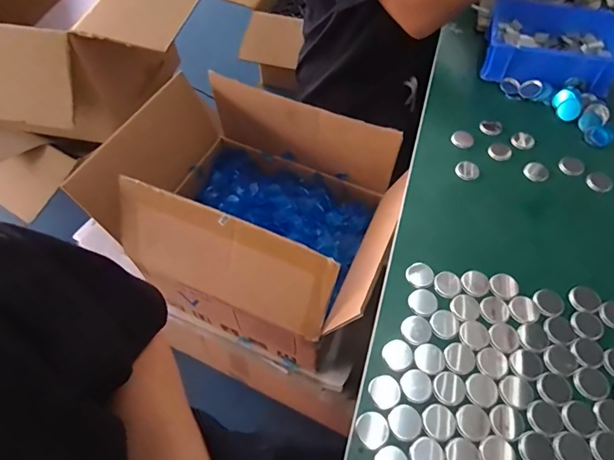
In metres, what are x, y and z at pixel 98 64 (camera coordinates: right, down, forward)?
(-0.587, -0.466, 1.174)

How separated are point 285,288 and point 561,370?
13.94 inches

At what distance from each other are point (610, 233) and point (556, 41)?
0.39 m

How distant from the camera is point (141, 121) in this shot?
0.70m

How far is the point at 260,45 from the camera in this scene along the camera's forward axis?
1.55 meters

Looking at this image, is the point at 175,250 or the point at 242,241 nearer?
the point at 242,241

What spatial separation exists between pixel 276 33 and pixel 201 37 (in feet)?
1.10

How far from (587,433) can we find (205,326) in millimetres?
668

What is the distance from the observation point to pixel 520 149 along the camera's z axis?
57.8 cm

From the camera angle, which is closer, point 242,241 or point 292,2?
point 242,241

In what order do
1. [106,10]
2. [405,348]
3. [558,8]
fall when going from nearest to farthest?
[405,348], [558,8], [106,10]

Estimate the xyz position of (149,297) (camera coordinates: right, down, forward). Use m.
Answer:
(-0.130, 0.056, 0.342)

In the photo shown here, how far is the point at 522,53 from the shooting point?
0.60m

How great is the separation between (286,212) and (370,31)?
37.0 cm

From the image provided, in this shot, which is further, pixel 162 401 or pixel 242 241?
pixel 242 241

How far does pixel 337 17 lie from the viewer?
2.581 ft

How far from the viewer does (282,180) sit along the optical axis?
0.88m

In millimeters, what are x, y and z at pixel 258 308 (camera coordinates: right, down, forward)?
(-77, 124, 654)

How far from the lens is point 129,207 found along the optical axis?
64.7 cm

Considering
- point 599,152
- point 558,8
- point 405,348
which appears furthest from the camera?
point 558,8

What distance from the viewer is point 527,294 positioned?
0.45 m

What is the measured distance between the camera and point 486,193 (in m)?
0.53

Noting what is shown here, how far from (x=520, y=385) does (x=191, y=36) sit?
1.70 meters
